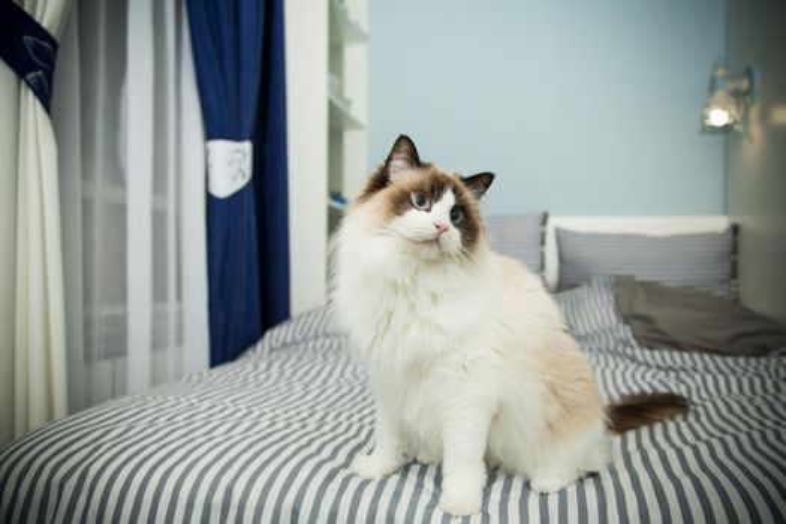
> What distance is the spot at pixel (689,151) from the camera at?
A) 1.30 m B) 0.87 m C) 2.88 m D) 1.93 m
D
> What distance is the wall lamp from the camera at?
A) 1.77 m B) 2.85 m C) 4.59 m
A
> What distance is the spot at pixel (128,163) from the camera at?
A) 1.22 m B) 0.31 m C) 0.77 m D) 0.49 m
A
